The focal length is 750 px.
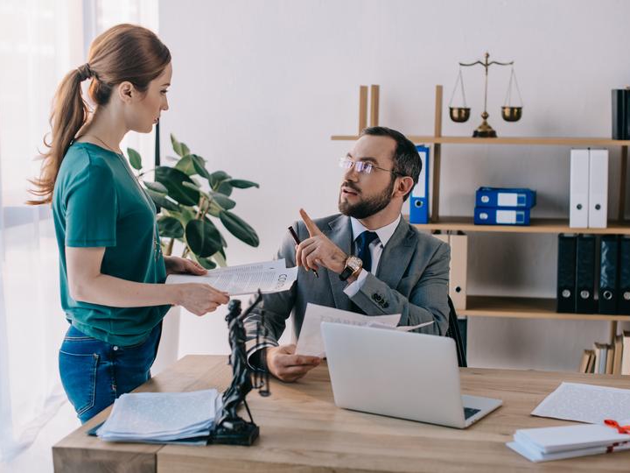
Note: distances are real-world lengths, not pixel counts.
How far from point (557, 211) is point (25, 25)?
253cm

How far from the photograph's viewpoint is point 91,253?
1654 mm

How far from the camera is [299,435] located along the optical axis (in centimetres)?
149

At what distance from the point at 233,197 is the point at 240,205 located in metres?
0.06

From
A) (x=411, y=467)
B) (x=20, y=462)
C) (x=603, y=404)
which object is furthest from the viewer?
(x=20, y=462)

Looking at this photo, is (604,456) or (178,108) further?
(178,108)

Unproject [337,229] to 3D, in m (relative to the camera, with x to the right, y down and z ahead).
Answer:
(0.07, -0.02, 2.27)

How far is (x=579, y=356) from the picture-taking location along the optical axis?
146 inches

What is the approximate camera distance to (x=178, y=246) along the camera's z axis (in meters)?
3.98

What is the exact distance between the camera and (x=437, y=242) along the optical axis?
225cm

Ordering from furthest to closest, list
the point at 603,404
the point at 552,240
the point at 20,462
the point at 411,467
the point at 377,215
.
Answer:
1. the point at 552,240
2. the point at 20,462
3. the point at 377,215
4. the point at 603,404
5. the point at 411,467

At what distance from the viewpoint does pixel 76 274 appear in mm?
1666

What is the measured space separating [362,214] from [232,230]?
1.28m

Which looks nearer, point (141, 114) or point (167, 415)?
point (167, 415)

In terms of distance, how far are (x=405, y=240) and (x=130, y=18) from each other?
2.33 metres

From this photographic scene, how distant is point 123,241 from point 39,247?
1521mm

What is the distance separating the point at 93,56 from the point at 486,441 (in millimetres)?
1258

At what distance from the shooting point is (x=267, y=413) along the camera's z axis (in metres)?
1.61

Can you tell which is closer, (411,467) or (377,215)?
(411,467)

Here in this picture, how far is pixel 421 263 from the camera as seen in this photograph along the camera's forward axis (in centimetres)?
218

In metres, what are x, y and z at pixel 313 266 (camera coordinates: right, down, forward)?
(0.00, 0.08, 2.01)

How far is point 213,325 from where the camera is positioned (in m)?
3.97

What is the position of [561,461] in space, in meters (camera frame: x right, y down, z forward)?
(0.45, 0.41, 1.37)
